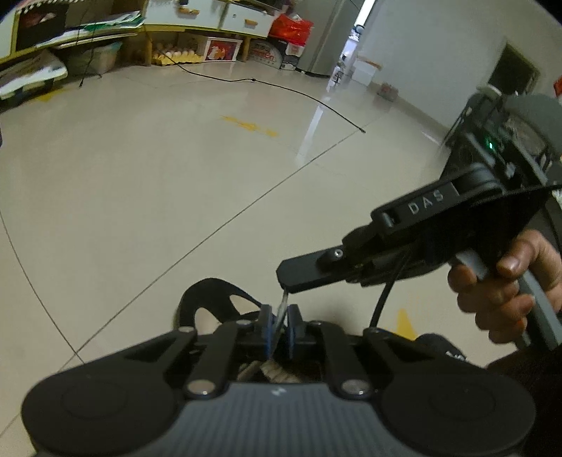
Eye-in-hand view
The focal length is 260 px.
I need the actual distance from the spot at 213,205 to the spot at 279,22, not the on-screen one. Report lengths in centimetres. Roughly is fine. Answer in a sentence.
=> It comes to 165 centimetres.
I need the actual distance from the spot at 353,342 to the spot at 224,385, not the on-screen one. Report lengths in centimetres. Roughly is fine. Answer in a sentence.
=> It comes to 5 centimetres.
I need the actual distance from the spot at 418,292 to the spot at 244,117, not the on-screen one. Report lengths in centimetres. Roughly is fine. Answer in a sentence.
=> It comes to 61 centimetres.
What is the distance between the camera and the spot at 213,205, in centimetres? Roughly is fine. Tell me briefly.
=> 39 centimetres or so.
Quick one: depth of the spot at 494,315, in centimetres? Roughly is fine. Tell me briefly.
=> Depth: 12 centimetres.
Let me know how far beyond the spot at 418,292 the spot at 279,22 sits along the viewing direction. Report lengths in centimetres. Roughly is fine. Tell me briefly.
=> Around 94 centimetres, I think.
